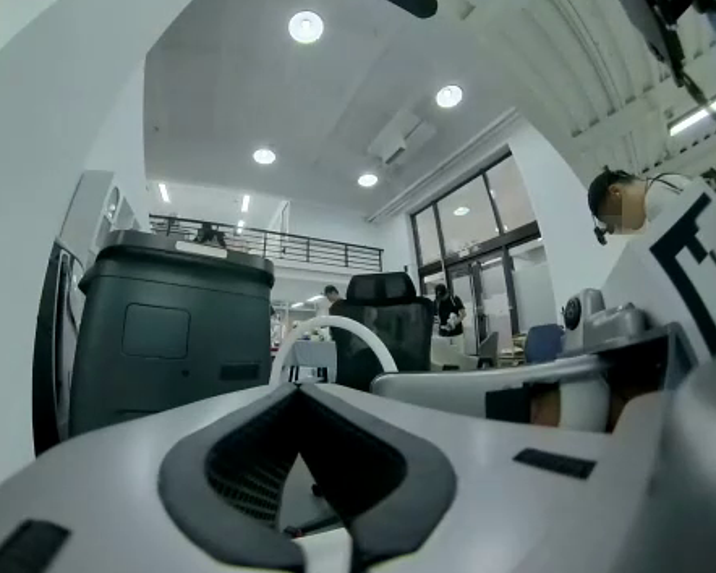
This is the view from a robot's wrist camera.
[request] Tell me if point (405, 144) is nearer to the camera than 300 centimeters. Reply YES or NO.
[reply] NO.
